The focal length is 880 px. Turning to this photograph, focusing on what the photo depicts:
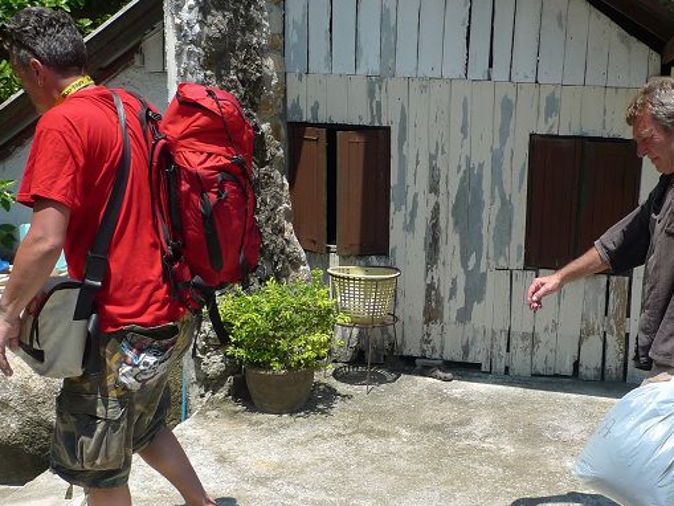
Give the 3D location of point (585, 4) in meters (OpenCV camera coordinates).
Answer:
(1.74, -1.74, 6.17)

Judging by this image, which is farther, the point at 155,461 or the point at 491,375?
the point at 491,375

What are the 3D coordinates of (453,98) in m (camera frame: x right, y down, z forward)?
(0.85, -1.12, 6.49)

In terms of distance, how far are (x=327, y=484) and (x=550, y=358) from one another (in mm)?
2536

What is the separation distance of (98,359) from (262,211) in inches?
128

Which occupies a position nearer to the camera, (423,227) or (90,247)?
(90,247)

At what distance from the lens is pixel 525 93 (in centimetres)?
635

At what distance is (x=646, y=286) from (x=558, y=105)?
10.1 feet

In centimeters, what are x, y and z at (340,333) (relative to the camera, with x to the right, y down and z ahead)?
(3, 62, 685)

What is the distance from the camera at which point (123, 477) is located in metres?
3.34

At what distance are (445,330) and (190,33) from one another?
2.82 meters

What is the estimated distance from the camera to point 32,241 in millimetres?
3007

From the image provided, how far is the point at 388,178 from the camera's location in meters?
6.65

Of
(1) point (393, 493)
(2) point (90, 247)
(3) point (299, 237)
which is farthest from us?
(3) point (299, 237)

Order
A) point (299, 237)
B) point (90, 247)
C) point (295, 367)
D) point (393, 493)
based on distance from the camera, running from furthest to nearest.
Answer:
point (299, 237)
point (295, 367)
point (393, 493)
point (90, 247)

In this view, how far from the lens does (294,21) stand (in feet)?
22.3

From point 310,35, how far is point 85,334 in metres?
4.13

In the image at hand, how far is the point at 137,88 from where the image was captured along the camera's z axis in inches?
279

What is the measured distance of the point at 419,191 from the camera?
21.8 feet

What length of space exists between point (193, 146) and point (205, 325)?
8.68ft

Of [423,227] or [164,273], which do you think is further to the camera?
[423,227]

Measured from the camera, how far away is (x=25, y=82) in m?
3.34

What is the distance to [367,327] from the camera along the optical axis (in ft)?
21.5
